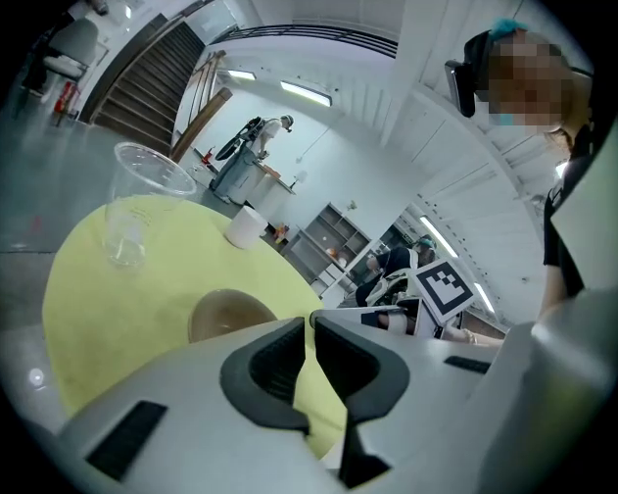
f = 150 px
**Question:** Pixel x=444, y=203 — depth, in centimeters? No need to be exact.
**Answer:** Approximately 219 cm

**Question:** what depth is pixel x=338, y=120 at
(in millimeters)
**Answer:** Approximately 2281 mm

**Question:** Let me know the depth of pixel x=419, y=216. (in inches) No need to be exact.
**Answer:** Approximately 115 in

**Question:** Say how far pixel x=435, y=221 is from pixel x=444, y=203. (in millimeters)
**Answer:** Approximately 535 mm

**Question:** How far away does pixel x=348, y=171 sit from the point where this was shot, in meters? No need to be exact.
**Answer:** Approximately 2.27 m

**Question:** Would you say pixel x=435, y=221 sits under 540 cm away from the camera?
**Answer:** Yes

